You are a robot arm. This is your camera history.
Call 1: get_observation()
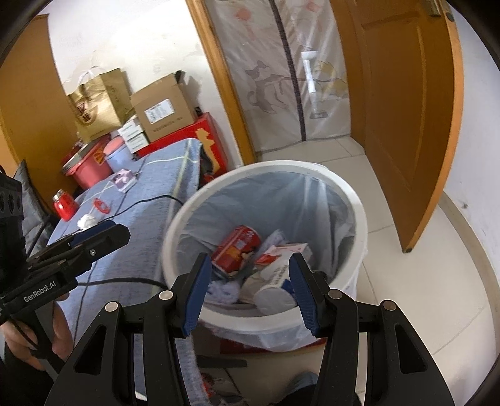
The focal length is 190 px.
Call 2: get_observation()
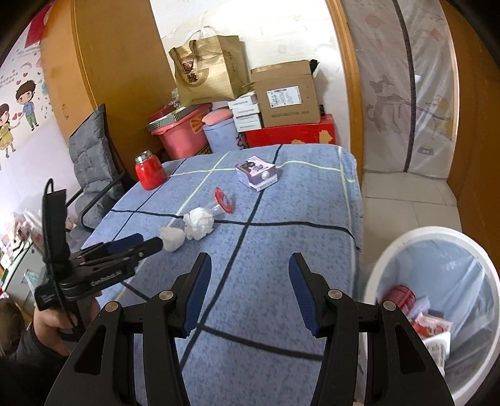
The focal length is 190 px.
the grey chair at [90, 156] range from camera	531 millimetres
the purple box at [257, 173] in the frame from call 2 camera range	327 millimetres
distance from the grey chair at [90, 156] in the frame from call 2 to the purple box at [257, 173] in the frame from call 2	665 millimetres
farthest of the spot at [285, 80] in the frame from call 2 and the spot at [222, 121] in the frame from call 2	the spot at [222, 121] in the frame from call 2
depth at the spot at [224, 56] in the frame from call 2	576 millimetres
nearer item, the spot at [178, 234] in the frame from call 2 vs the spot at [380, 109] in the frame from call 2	the spot at [178, 234] in the frame from call 2
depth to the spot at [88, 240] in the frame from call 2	387 millimetres
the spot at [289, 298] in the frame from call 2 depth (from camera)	182 millimetres
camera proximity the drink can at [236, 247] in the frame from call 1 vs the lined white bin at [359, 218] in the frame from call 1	the lined white bin
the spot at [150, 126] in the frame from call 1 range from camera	754 millimetres
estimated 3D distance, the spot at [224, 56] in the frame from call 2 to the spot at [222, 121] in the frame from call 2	314 millimetres
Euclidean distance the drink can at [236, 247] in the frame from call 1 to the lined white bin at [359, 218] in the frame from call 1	178 millimetres
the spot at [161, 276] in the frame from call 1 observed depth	216 millimetres
